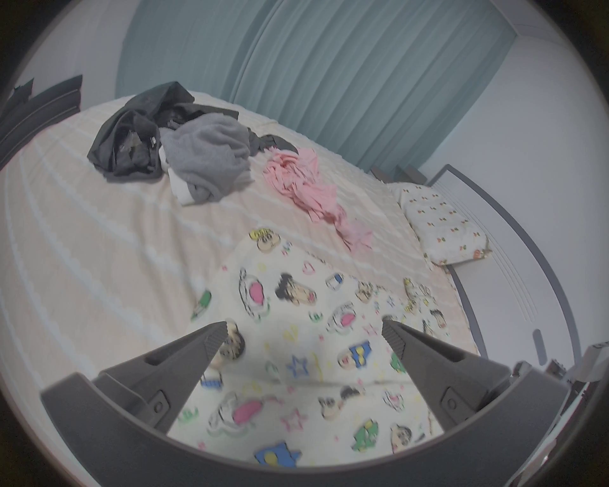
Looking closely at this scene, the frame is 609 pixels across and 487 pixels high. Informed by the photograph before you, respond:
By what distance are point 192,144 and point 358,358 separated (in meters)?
0.427

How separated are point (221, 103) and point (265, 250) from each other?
1.057 m

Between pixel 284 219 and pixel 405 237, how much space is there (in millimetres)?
518

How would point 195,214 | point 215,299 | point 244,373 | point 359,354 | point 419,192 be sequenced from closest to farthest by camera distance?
point 244,373 < point 215,299 < point 359,354 < point 195,214 < point 419,192

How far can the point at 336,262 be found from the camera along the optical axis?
31.6 cm

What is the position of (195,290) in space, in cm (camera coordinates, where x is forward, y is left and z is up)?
(16.5, 12.5, -5.4)

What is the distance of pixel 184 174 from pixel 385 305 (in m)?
0.428

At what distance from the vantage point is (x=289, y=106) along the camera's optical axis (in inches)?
40.83

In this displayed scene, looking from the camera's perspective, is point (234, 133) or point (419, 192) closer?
point (234, 133)

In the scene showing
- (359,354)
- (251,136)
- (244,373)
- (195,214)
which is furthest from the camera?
(251,136)

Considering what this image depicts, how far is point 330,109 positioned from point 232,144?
1.162 m

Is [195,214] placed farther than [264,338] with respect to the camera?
Yes

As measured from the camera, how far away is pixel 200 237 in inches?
8.24

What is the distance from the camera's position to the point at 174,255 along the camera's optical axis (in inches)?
6.81

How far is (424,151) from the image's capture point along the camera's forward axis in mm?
1171

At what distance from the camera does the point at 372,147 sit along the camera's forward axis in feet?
4.076

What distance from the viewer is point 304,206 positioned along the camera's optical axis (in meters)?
0.374

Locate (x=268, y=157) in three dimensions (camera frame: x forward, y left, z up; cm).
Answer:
(47.0, 11.1, 26.9)

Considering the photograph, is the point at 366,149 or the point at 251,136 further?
the point at 366,149

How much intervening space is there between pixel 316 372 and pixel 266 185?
0.372 m

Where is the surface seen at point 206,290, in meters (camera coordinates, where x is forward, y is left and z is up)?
(0.169, 0.111, -0.054)

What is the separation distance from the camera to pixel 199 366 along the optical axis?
0.197 feet

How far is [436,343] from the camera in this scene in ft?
0.164
